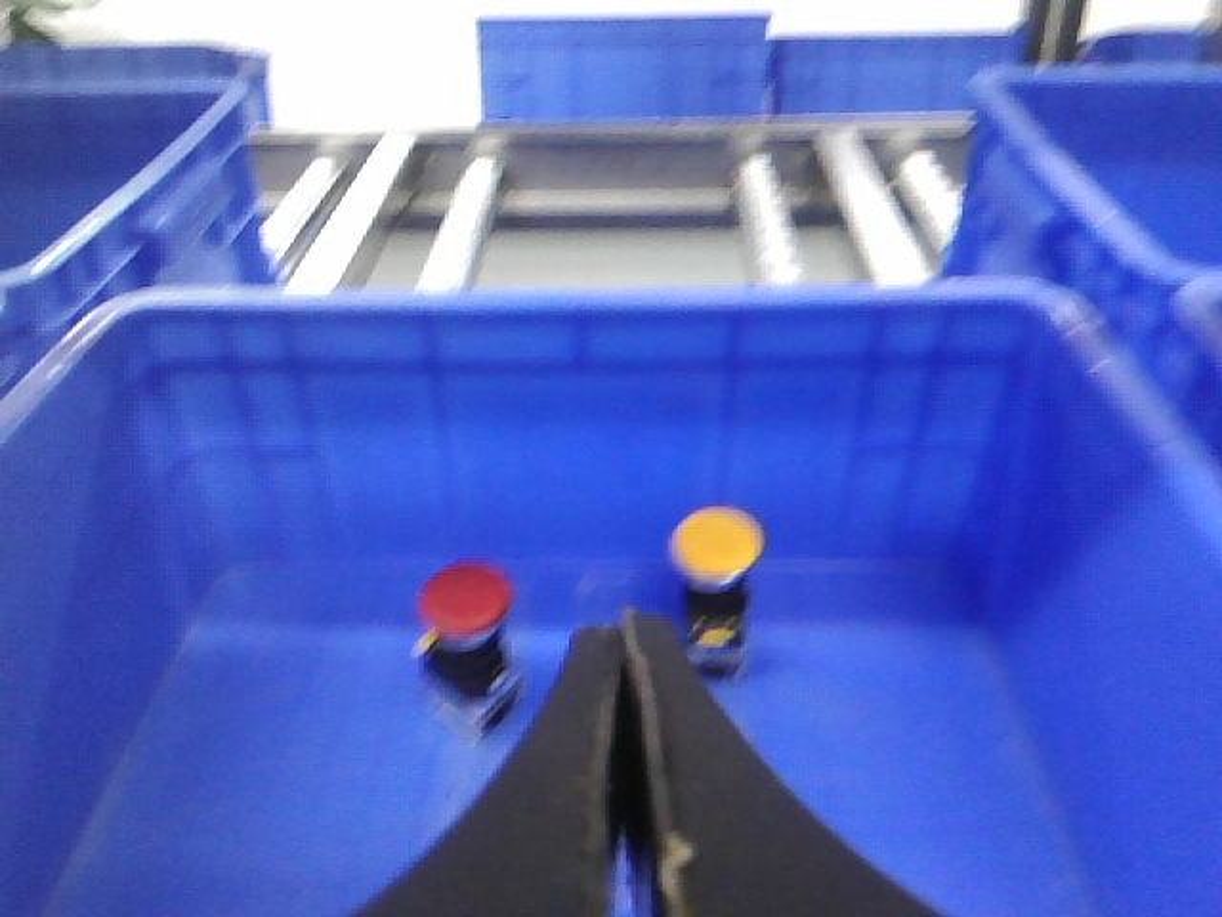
Suppose the picture is mirrored left-to-right. Is the yellow button at pixel x=718, y=539 then to the right or left of the red button at pixel x=464, y=600? Answer: left
Scanning the image from right to left, is the yellow button at pixel x=718, y=539 passed before the red button at pixel x=464, y=600? Answer: yes
